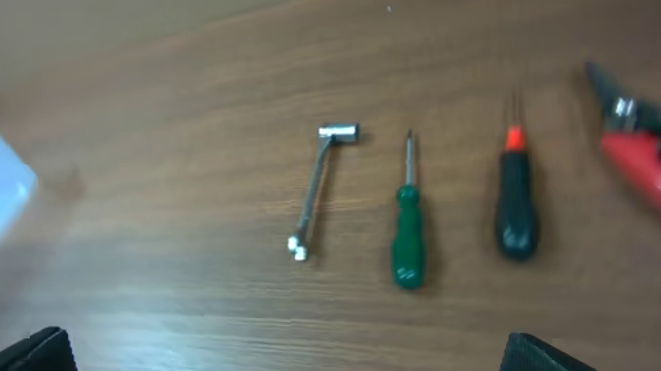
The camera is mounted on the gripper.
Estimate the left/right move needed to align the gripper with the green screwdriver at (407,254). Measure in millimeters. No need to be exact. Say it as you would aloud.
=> right: sixty-six millimetres
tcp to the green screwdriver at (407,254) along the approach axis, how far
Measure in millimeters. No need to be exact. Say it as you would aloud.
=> one hundred thirty-eight millimetres
